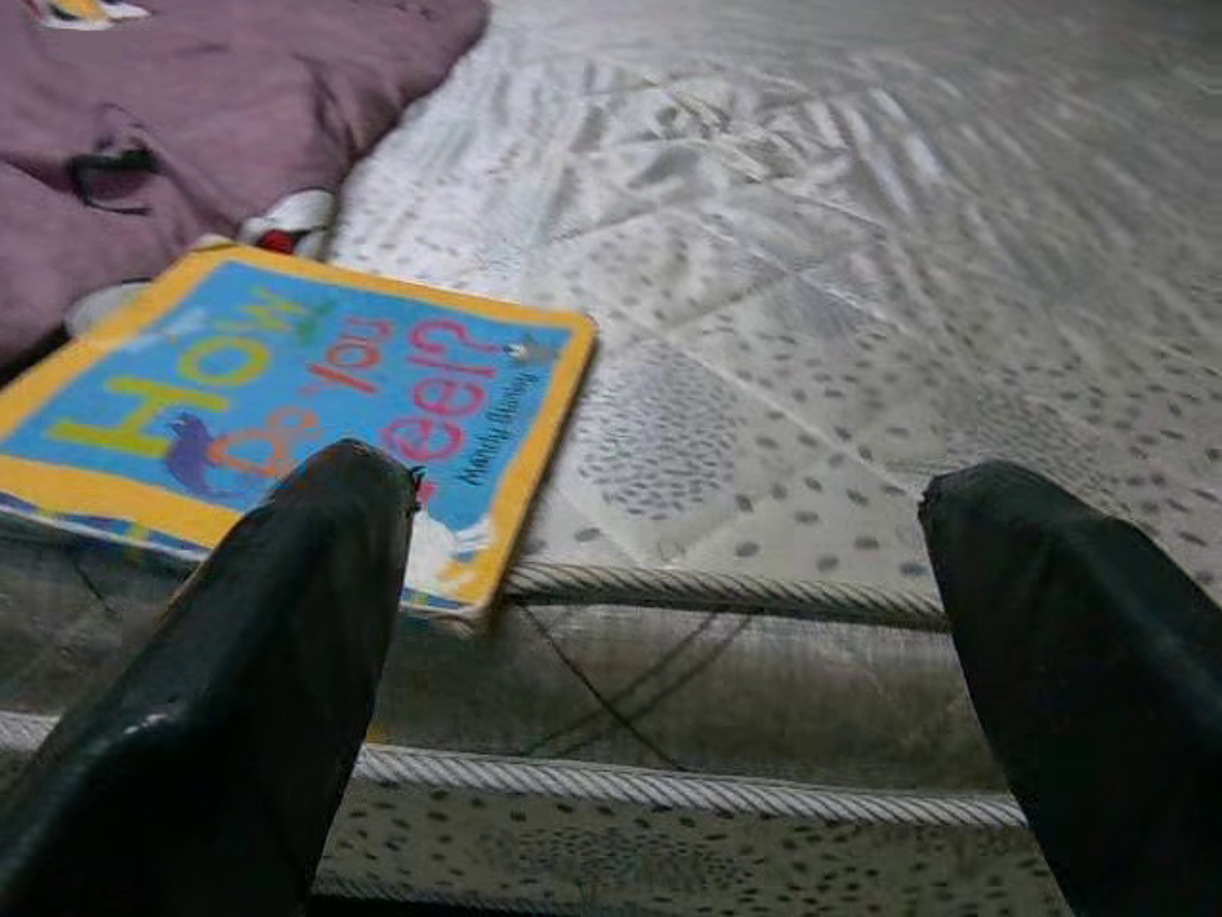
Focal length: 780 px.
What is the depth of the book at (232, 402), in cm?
28.8
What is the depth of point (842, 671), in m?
0.25
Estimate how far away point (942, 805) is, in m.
0.26
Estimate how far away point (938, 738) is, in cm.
25.1
